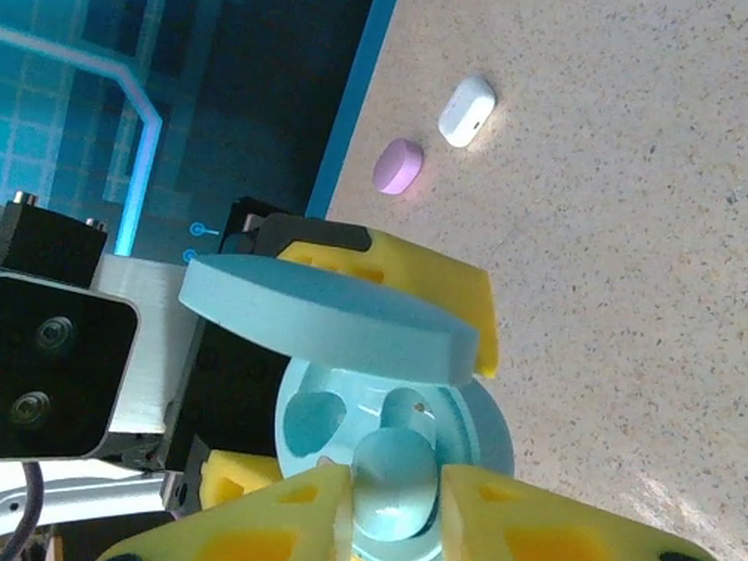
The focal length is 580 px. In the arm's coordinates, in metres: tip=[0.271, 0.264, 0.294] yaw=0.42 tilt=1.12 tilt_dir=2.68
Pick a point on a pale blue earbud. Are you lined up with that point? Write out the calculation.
Pale blue earbud: pixel (393, 487)
Going straight down, the gripper lands at: (395, 493)
Error right in the picture ≈ 0.000 m
Error up in the picture ≈ 0.001 m
Picture right, in the arm's axes = (cos(yaw), sin(yaw)) = (cos(0.42), sin(0.42)) = (0.913, 0.408)
Picture up, in the arm's axes = (-sin(yaw), cos(yaw)) = (-0.408, 0.913)
Move = error right × picture right + error up × picture up = 0.000 × (0.913, 0.408) + 0.001 × (-0.408, 0.913) = (0.000, 0.001) m
Target = tip + move = (0.271, 0.264) + (0.000, 0.001) = (0.271, 0.265) m
Distance to move = √(0.000² + 0.001²) = 0.001 m
Lined up (within 0.02 m)? 0.001 < 0.02, so yes
